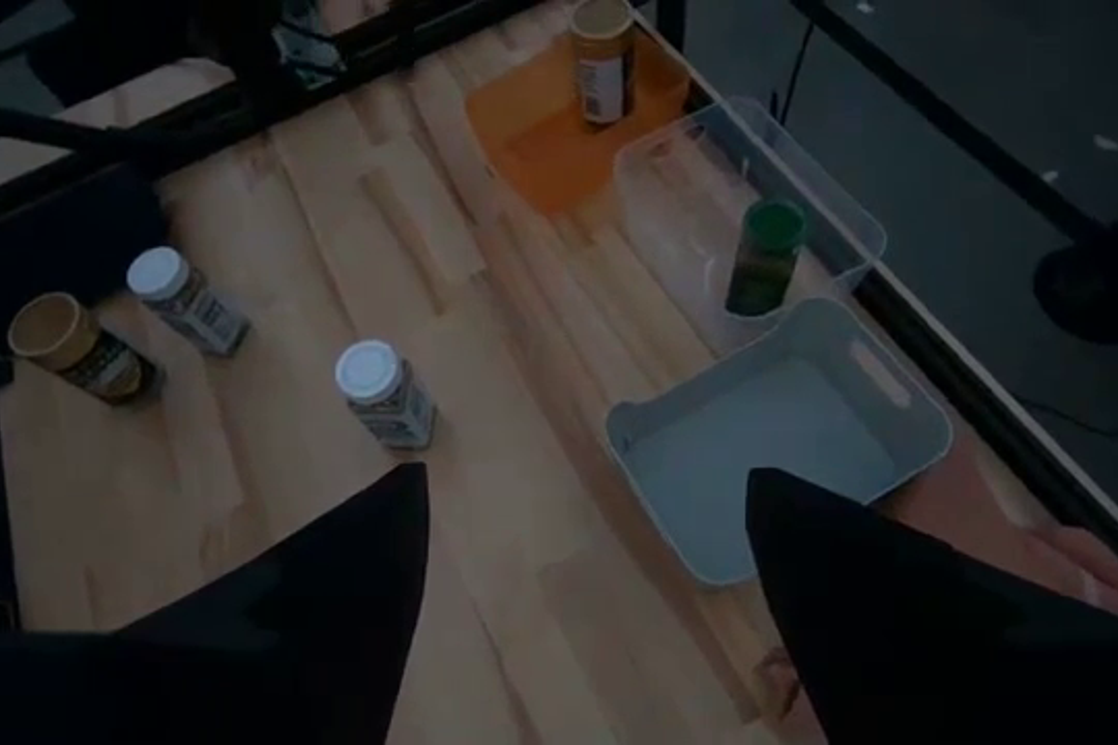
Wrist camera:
Suppose the green-lidded jar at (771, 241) gets nudged to the left in the picture; would it end up more centred? yes
To centre the green-lidded jar by trimming the frame, which side should I trim, right or left? left
